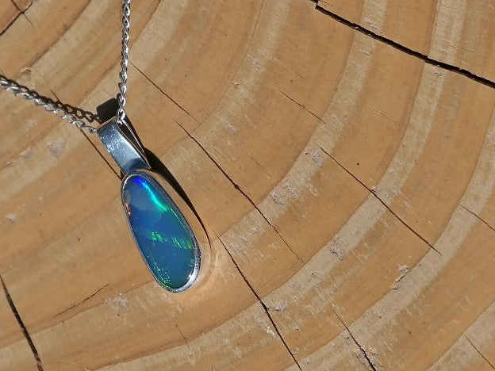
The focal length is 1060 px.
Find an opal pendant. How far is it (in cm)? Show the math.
Pixel: (155, 213)
Endpoints: (110, 120), (189, 286)
Span in pixels = √((189 - 110)² + (286 - 120)²) = 184 px
Physical span ≈ 2.3 cm
Distance = focal length × physical span / span in pixels = 1060 × 2.3 / 184 = 13.2 cm
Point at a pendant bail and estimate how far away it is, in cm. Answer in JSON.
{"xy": [123, 145], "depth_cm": 13.2}
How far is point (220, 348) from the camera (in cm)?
13.1
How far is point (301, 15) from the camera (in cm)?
12.8
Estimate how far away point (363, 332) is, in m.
0.128
